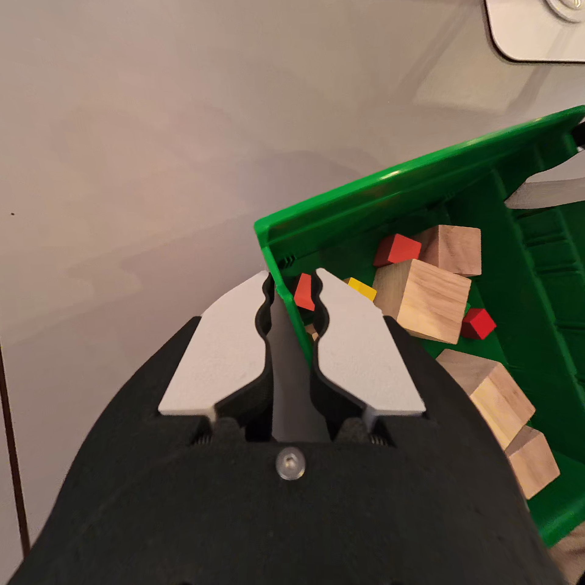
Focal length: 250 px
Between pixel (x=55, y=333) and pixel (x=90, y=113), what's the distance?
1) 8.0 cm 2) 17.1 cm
2
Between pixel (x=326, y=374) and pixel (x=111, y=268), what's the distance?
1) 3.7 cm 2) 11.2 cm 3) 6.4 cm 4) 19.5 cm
4
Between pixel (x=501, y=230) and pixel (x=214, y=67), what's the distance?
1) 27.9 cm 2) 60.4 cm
1
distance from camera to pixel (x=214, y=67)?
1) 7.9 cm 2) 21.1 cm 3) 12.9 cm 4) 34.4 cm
2
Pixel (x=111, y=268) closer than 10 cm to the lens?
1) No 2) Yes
1
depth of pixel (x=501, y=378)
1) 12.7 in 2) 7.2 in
2
